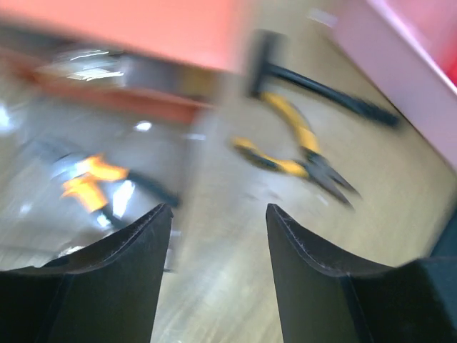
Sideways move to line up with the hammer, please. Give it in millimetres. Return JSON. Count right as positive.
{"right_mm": 46}
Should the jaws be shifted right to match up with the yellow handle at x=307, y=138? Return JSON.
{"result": true}
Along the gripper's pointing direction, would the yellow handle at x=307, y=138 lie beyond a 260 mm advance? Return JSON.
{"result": false}
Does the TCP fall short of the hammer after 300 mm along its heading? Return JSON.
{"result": false}
